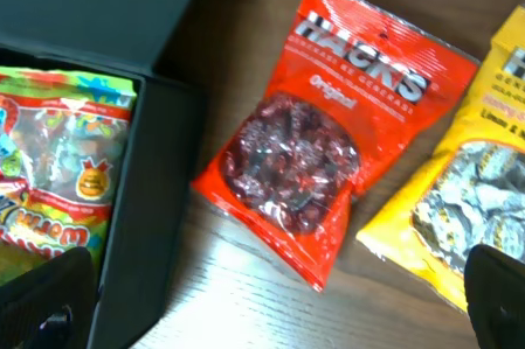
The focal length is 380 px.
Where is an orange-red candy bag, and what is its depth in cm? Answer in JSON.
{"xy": [368, 78], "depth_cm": 22.7}
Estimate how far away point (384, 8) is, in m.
0.250
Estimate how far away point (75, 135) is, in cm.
28.3
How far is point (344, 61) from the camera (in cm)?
23.1
